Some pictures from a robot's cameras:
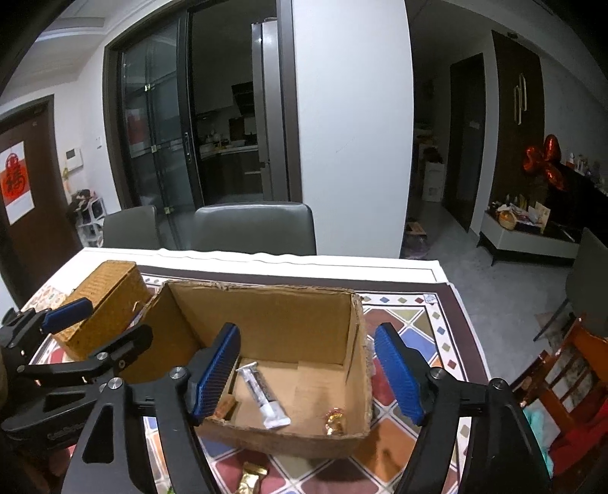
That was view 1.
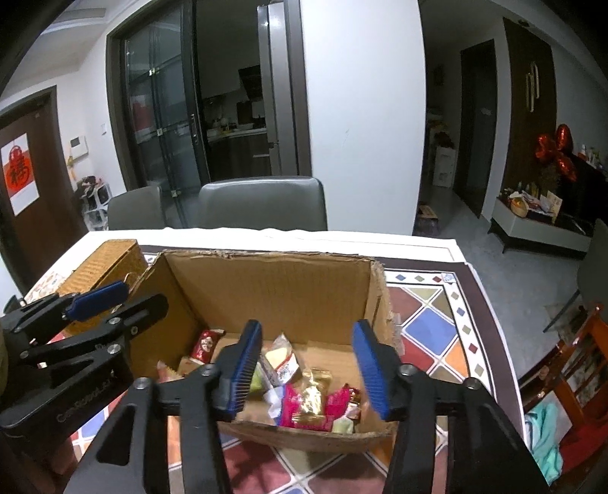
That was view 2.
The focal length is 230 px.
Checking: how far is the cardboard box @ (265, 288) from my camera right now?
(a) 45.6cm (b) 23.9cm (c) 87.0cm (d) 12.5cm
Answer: b
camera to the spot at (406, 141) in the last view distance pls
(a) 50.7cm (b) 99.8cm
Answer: b
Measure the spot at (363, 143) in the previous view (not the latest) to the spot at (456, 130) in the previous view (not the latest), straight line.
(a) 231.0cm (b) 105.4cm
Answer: a
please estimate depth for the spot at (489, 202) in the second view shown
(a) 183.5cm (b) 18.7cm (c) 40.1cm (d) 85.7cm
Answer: a
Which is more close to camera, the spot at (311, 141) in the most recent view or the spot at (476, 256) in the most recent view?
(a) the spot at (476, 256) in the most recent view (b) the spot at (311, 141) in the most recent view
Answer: b
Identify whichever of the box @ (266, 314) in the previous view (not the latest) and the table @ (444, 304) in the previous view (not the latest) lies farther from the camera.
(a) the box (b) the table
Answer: b
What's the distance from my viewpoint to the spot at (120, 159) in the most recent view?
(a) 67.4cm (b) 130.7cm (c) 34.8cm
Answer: b
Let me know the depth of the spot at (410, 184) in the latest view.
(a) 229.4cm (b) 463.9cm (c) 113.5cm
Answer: c
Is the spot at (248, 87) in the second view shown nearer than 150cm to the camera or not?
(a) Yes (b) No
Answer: b
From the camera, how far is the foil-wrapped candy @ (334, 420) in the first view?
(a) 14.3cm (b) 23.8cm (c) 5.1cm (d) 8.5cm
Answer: b
